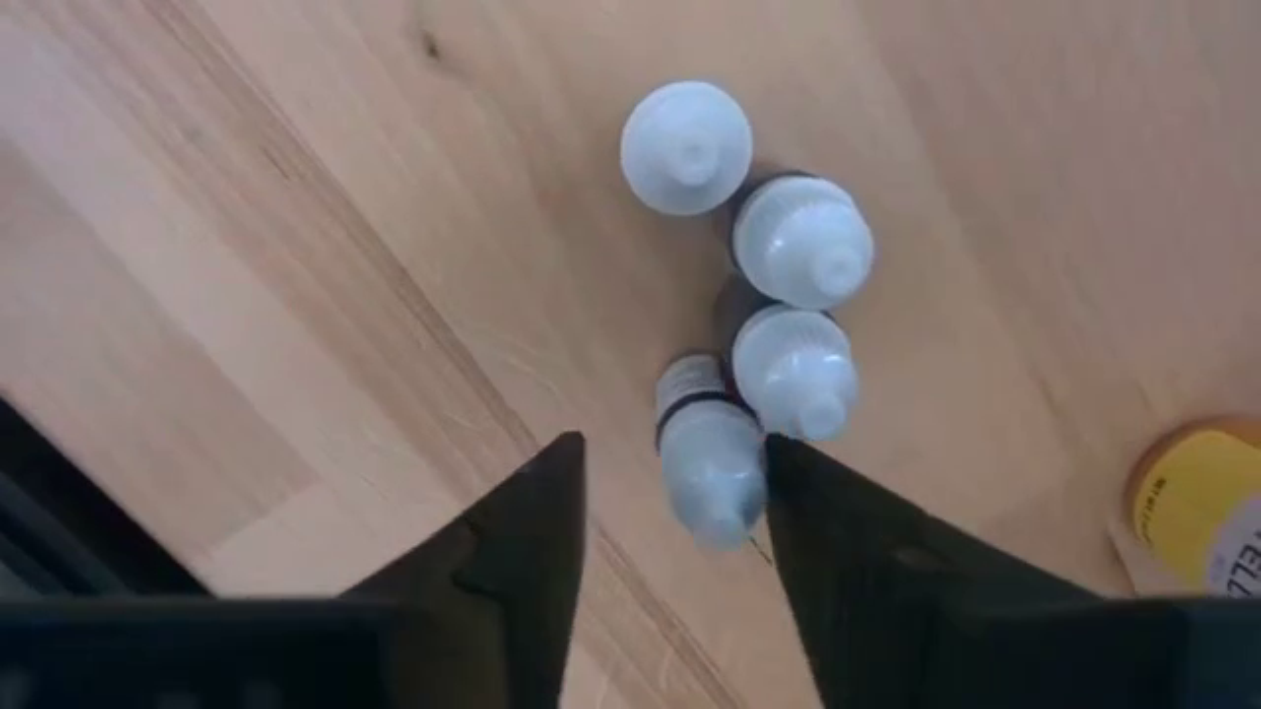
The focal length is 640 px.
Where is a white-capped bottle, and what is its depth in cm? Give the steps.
Position in the image: (712, 436)
Edge pixels: (661, 454), (761, 448)
Size in pixels = √((761 − 661)² + (454 − 448)²) = 100 px
Actual size ≈ 1.6 cm
Distance from the camera = focal length × actual size ÷ size in pixels = 640 × 1.6 ÷ 100 = 10.2 cm
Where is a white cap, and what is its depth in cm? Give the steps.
Position in the image: (684, 134)
Edge pixels: (686, 81), (686, 215)
Size in pixels = 215 − 81 = 134 px
Actual size ≈ 1.7 cm
Distance from the camera = focal length × actual size ÷ size in pixels = 640 × 1.7 ÷ 134 = 8.1 cm
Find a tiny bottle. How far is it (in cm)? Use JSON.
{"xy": [795, 373], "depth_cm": 8.6}
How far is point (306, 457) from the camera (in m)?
0.139
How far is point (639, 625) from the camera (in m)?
0.152
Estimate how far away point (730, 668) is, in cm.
15.6
